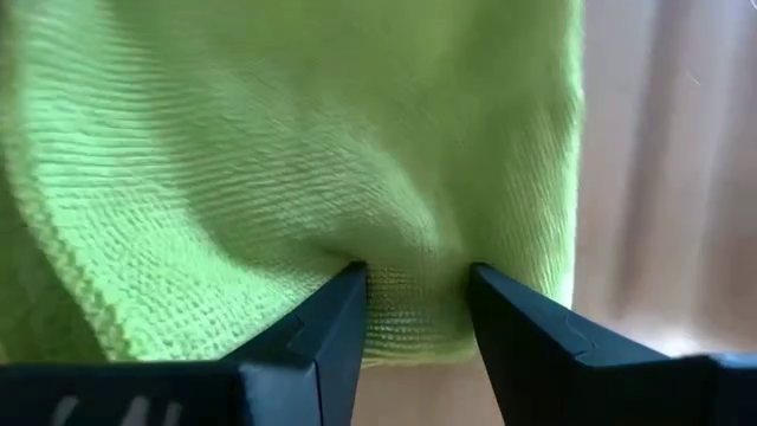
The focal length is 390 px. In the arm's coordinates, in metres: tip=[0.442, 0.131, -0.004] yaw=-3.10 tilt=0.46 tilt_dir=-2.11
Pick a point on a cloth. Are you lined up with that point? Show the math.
Cloth: pixel (413, 284)
Where the gripper would land: (421, 279)
Offset right in the image ≈ -0.004 m
Offset up in the image ≈ -0.001 m
Image right, in the arm's axes = (cos(yaw), sin(yaw)) = (cos(-3.10), sin(-3.10)) = (-0.999, -0.042)
Image up, in the arm's axes = (-sin(yaw), cos(yaw)) = (0.042, -0.999)
Move = offset right * image right + offset up * image up = -0.004 * (-0.999, -0.042) + (-0.001) * (0.042, -0.999) = (0.004, 0.001) m
Goal = tip + move = (0.442, 0.131) + (0.004, 0.001) = (0.446, 0.132) m
Distance to move = sqrt(0.004^2 + 0.001^2) = 0.004 m
Lined up (within 0.02 m)? 0.004 < 0.02, so yes
